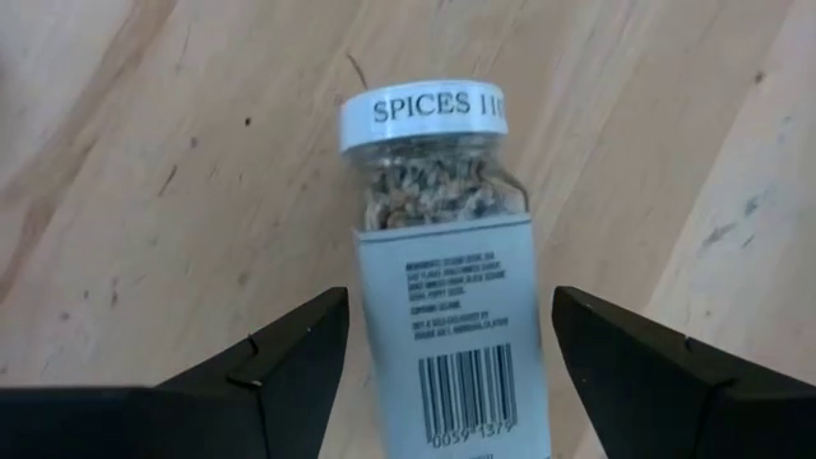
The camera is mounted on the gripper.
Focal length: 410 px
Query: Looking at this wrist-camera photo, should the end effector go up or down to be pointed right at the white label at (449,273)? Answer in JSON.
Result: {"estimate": "up"}
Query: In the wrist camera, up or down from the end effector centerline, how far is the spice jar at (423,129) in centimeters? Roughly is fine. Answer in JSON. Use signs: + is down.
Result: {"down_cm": -4}
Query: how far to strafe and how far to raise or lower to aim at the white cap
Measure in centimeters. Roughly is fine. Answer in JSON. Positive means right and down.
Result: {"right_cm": 0, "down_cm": -5}
